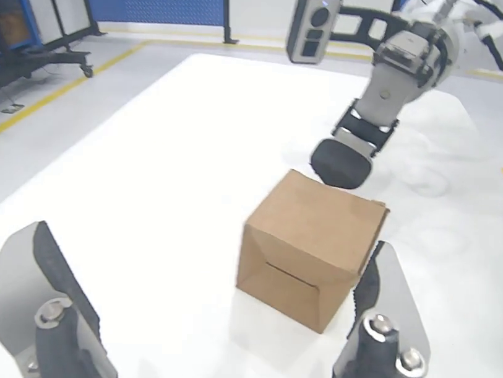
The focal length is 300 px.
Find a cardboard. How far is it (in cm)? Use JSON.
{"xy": [308, 241], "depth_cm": 19.9}
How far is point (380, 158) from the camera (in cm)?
41.9
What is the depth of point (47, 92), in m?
2.10
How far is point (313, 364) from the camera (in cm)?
21.8
